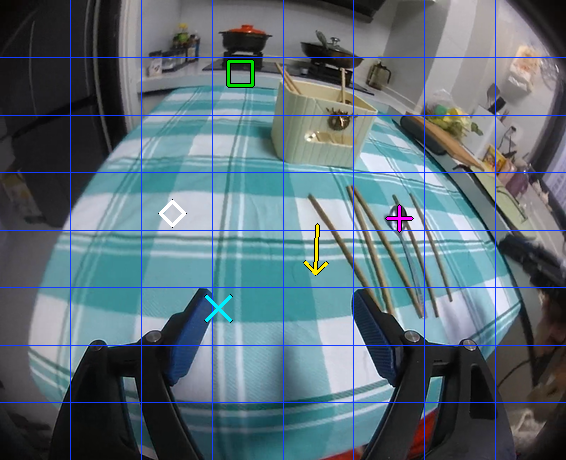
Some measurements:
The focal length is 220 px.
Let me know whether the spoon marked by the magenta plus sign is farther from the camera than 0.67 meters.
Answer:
No.
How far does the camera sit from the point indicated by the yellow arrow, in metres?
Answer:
0.231
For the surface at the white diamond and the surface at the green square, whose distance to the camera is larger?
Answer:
surface at the green square
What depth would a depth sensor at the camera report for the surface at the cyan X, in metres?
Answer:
0.189
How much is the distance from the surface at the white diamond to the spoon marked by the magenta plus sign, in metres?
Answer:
0.318
